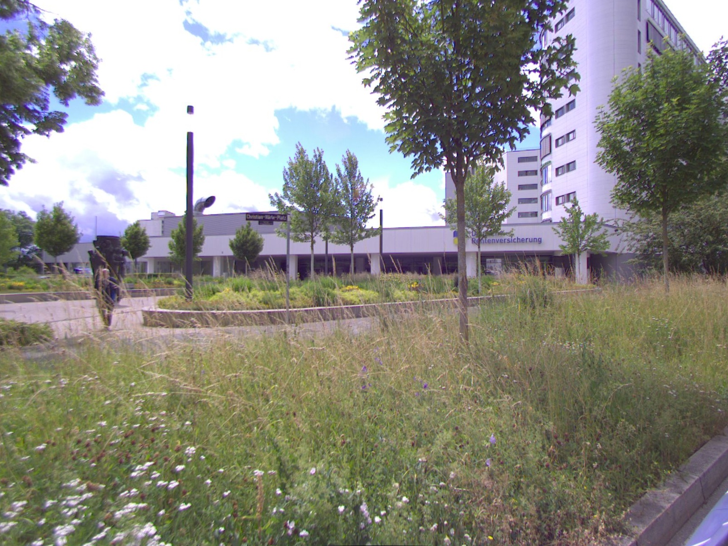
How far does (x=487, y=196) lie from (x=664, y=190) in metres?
8.83

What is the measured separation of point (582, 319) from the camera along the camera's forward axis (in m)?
7.69

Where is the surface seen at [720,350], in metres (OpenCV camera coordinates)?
(4.48, 0.94, 5.55)

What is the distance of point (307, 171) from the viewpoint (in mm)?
19870

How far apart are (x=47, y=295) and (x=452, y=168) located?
89.3 ft

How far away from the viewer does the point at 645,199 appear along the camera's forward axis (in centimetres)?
1162

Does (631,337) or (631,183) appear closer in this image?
(631,337)

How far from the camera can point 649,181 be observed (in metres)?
11.6

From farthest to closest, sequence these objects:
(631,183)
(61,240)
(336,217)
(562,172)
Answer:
(562,172) > (61,240) > (336,217) > (631,183)

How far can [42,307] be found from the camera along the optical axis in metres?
21.1

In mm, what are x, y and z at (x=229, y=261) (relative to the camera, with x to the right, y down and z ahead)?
(-16931, -1369, 57341)

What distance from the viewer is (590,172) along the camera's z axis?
45.9 metres

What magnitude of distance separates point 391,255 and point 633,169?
1661 inches

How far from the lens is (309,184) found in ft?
66.6

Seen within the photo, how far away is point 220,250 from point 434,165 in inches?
1931

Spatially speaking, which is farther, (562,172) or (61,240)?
(562,172)

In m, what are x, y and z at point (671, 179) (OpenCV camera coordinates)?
(7.33, -2.13, 10.50)

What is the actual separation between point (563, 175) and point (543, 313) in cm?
4847

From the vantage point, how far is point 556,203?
169 feet

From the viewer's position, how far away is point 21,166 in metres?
11.7

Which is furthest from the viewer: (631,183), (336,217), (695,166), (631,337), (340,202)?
(336,217)

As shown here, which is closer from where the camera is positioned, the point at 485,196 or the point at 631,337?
the point at 631,337

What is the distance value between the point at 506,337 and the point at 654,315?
9.43ft
